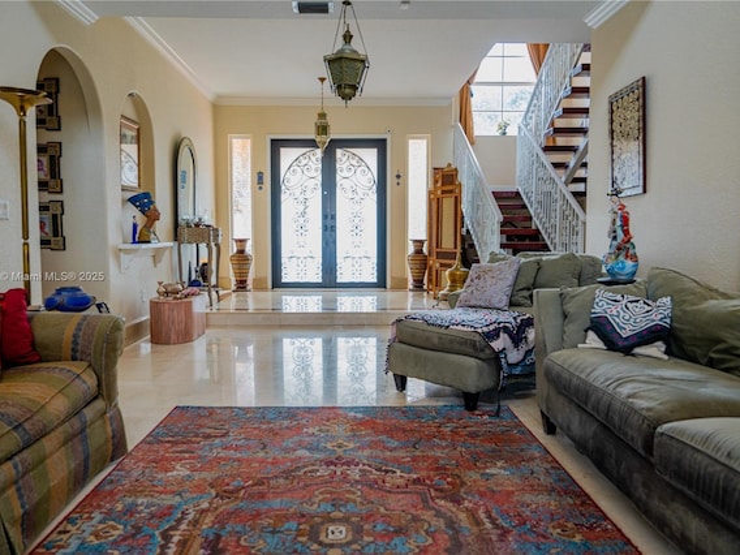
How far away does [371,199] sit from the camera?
28.7 feet

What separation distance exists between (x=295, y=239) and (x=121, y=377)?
194 inches

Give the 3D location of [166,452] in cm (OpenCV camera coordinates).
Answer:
(-100, 86, 265)

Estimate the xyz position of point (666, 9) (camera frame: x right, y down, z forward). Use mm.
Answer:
(1906, -1723, 3563)

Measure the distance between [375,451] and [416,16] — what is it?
10.9 feet

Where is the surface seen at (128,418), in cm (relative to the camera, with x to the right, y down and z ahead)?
(-141, 83, 314)

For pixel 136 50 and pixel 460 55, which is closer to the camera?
pixel 136 50

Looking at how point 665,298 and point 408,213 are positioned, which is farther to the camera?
point 408,213

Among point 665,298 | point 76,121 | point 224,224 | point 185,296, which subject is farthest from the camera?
point 224,224

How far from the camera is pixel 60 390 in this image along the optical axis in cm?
213

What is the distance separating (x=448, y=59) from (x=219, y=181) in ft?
13.3

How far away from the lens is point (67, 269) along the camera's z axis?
4602mm

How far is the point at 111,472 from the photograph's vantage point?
7.96 ft

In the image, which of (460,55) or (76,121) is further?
(460,55)

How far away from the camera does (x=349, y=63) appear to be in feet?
11.6

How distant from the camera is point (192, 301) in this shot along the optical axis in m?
5.38

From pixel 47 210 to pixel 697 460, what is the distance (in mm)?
4875

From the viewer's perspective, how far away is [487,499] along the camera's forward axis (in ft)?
7.31

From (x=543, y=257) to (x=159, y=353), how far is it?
11.1 ft

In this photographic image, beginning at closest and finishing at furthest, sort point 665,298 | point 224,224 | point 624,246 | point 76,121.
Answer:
1. point 665,298
2. point 624,246
3. point 76,121
4. point 224,224

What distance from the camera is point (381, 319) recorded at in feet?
20.8

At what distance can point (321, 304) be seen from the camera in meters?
7.03

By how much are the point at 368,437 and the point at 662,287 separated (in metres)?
1.75
